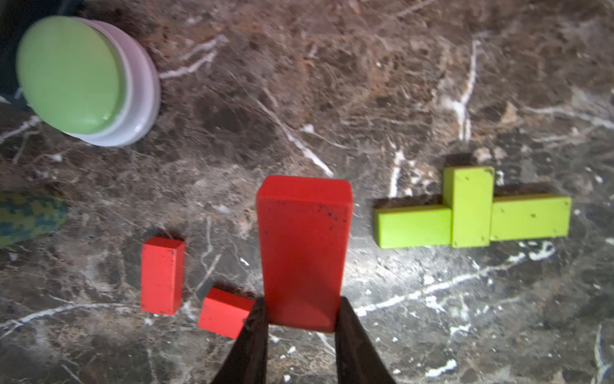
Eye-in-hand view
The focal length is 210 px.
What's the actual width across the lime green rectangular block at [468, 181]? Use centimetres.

3.3 cm or so.

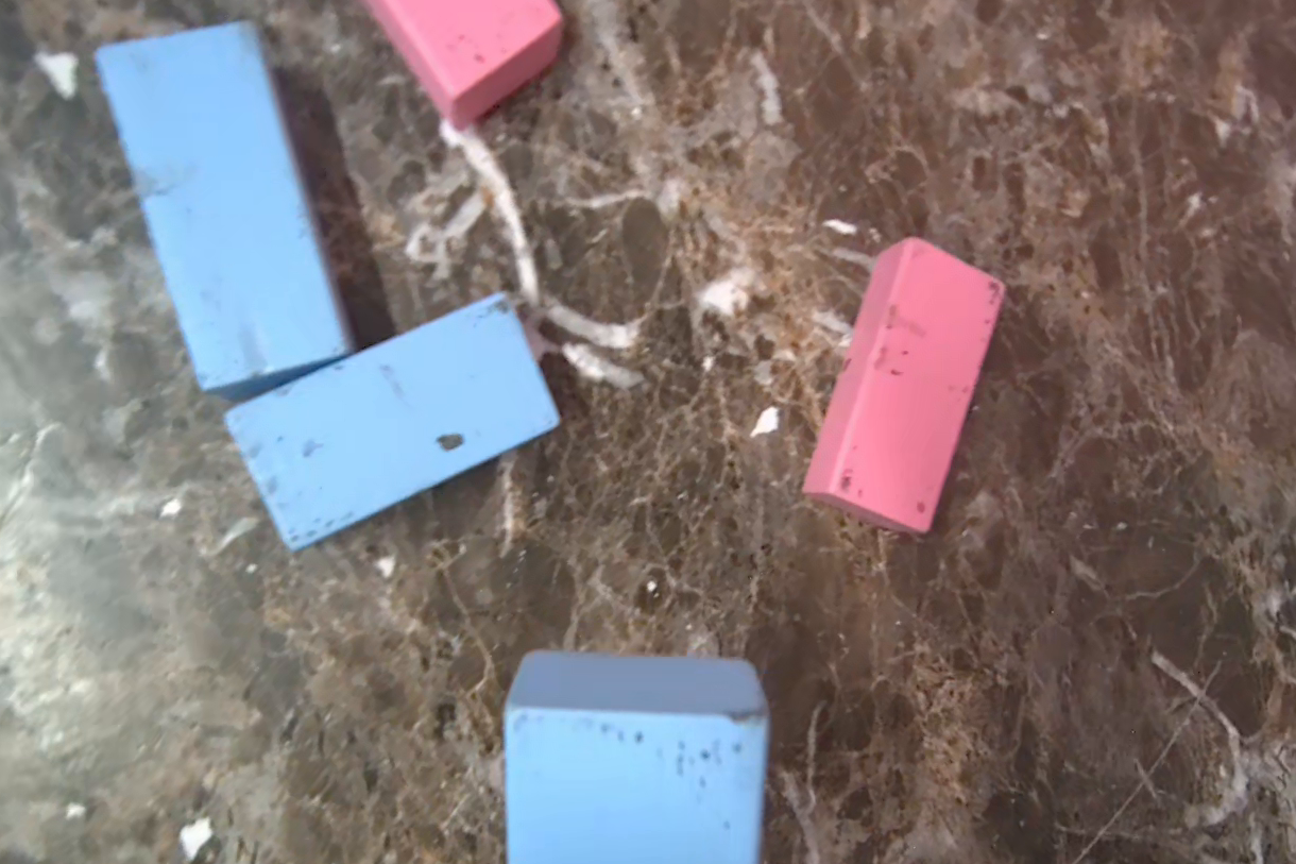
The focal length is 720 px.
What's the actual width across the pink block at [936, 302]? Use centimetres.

3.1 cm or so.

